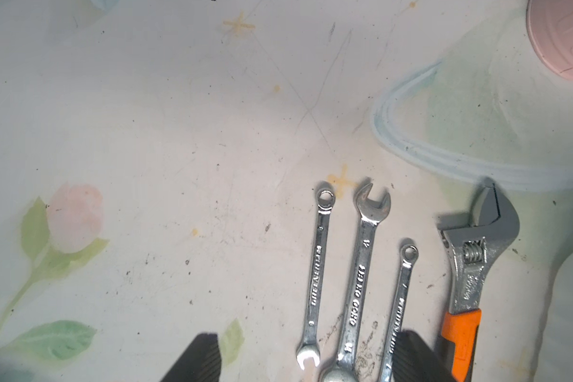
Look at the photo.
Prompt: Is the fingertip distance to the large silver open-end wrench @ (339, 376) shorter than 30 cm?
Response: Yes.

Prompt: Is the fingertip distance to the small wrench @ (307, 352) shorter than 40 cm?
Response: Yes.

